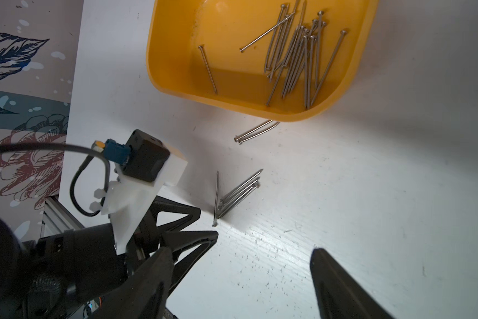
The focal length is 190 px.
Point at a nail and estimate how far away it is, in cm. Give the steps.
Position in the image: (200, 47)
Edges: (199, 45), (217, 93)
Size in pixels = √((217 - 199)² + (93 - 45)²) = 51 px
Real size ≈ 7.6 cm
Distance = focal length × real size / size in pixels = 190 × 7.6 / 51 = 28.3 cm
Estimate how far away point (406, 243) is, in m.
0.170
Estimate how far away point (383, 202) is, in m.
0.178
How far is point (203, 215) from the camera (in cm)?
27.6
